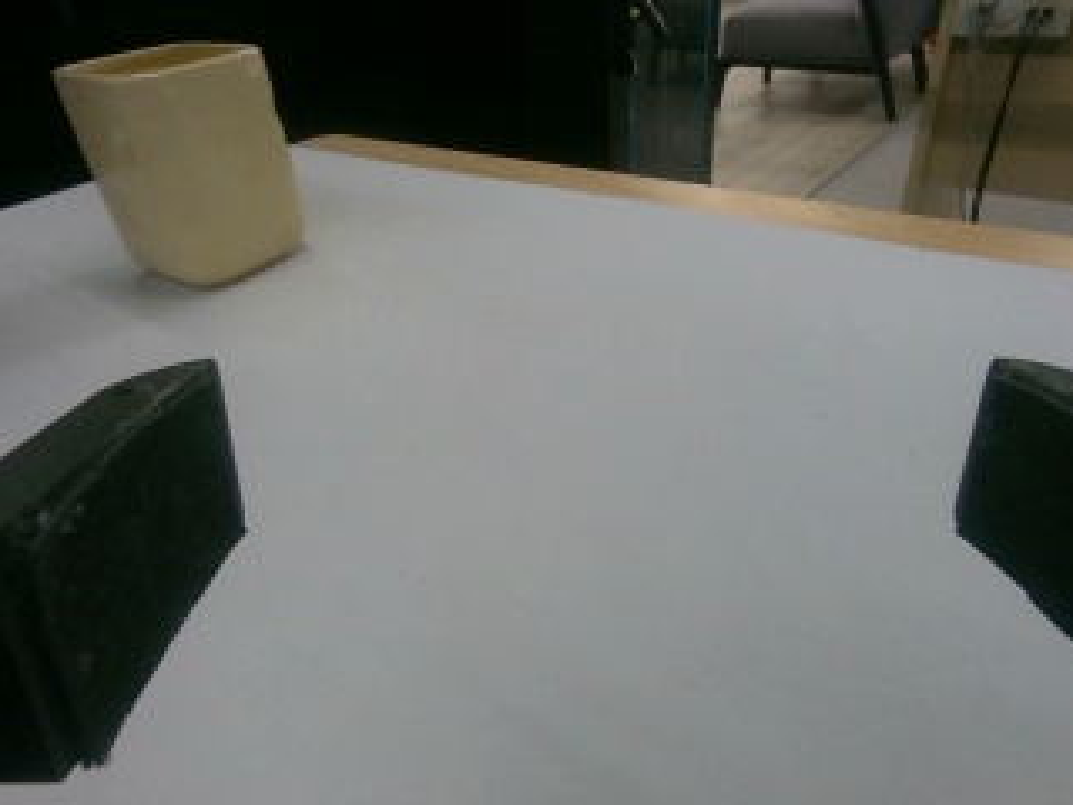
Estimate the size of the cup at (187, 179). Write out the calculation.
Actual span ≈ 13.8 cm
Edge pixels: (153, 48), (215, 282)
Apparent span = √((215 - 153)² + (282 - 48)²) = 242 px
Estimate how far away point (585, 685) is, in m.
0.182
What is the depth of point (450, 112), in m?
1.509
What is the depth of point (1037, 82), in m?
1.258
